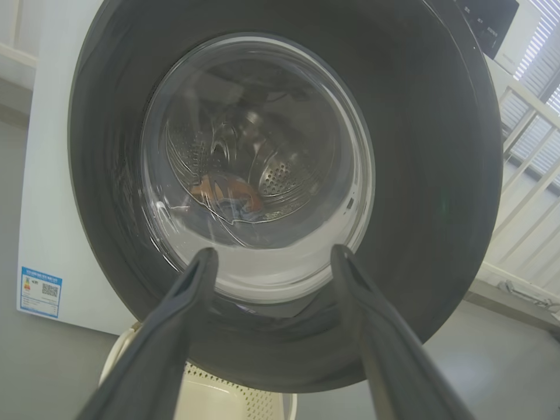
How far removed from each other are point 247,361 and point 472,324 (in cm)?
146.4

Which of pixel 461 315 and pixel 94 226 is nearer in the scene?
pixel 94 226

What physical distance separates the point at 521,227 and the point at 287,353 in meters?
1.769

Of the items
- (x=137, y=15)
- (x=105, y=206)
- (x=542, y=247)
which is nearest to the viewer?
(x=137, y=15)

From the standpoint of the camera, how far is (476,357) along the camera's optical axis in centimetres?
112.3

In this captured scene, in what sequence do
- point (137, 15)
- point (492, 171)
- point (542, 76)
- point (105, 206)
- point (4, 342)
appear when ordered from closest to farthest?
1. point (492, 171)
2. point (137, 15)
3. point (105, 206)
4. point (4, 342)
5. point (542, 76)

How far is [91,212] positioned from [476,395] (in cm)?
121.5

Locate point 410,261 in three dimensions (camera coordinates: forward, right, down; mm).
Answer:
(259, 120, 47)

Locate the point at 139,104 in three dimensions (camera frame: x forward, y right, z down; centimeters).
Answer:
(34.4, -17.2, -13.0)

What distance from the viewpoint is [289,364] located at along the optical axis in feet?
0.987

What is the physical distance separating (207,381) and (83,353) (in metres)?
0.233

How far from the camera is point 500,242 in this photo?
5.083 ft

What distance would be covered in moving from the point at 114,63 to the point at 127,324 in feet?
1.470

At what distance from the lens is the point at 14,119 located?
34.85 inches

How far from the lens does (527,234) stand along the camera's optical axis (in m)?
1.518

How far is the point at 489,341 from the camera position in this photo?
1.276 metres

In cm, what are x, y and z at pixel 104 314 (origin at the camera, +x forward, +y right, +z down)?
(51.4, -31.7, 18.9)

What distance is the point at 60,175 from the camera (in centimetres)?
38.9

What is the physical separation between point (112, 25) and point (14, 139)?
87.8 cm

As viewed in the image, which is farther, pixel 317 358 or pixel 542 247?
pixel 542 247

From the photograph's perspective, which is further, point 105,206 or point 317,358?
point 105,206

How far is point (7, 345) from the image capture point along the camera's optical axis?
0.463 m

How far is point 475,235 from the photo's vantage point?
0.741ft
